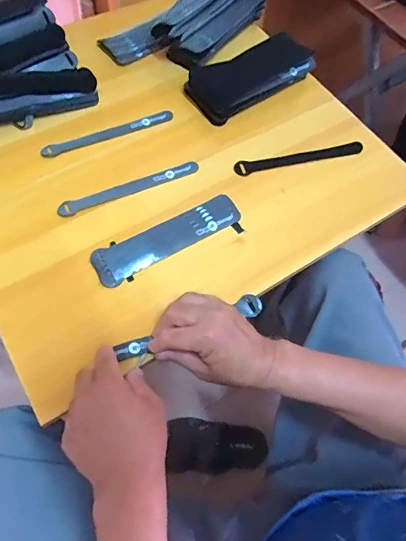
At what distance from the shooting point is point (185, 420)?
0.84 meters

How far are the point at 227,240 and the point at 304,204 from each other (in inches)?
4.96

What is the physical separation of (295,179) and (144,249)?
0.776ft

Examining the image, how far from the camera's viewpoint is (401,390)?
38.4 cm

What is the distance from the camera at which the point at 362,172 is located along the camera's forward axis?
23.06 inches

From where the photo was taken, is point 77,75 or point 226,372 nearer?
point 226,372

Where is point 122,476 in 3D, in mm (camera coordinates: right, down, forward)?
(-64, 166, 317)

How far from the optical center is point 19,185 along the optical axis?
53.6cm

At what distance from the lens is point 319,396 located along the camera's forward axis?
0.40m

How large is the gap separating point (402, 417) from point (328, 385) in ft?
0.24

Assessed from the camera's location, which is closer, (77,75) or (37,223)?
(37,223)

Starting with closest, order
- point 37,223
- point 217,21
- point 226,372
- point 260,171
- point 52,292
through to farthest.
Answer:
point 226,372, point 52,292, point 37,223, point 260,171, point 217,21

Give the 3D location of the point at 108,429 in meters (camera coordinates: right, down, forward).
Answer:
(-0.080, 0.134, 0.334)

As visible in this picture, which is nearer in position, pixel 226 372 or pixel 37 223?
pixel 226 372

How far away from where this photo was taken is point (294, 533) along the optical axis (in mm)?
384

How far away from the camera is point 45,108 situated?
1.922 ft

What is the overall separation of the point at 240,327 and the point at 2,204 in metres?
0.35

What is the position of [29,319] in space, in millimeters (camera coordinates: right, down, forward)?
(-196, 56, 447)

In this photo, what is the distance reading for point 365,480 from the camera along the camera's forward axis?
1.506 feet

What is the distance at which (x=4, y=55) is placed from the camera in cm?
55.6

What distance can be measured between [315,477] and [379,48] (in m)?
0.81

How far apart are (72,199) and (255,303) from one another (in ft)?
0.92

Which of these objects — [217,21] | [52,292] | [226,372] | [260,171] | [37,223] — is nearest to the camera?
[226,372]
